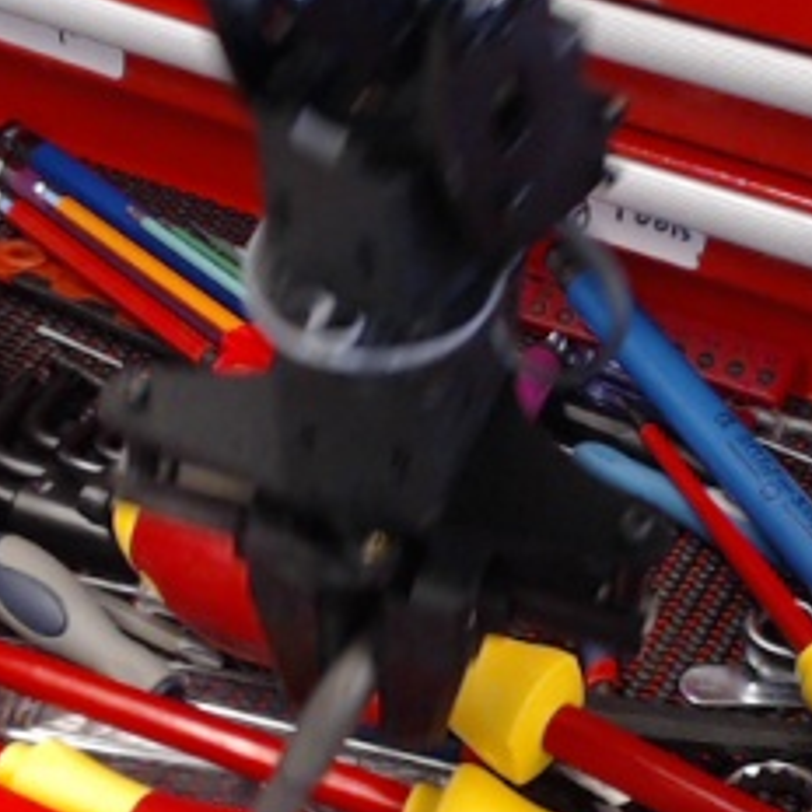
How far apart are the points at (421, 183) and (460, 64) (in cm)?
2.6
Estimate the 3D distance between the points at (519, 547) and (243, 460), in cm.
5.1
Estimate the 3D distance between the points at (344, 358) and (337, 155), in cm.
3.2
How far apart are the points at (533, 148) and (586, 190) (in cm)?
2.4
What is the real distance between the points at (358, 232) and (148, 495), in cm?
9.6
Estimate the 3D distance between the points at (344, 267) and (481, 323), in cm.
2.2
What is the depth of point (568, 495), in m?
0.359
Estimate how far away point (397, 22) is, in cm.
25.9
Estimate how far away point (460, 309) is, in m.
0.322
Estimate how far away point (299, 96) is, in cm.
30.2
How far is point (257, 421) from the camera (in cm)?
37.0
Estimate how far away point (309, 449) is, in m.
0.350
